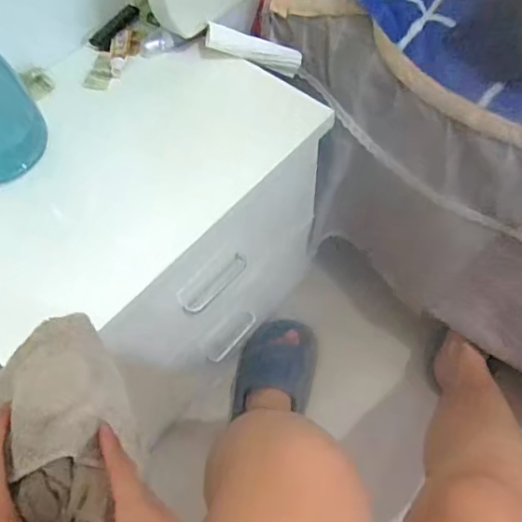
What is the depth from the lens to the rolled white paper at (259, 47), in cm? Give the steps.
Edge pixels: (206, 33), (301, 65)
Physical span across the view ≈ 13.1 cm
Span in the image = √((301 - 206)² + (65 - 33)²) = 100 px
Focal length ≈ 520 px
Distance = focal length × physical span / span in the image = 520 × 13.1 / 100 = 68.1 cm
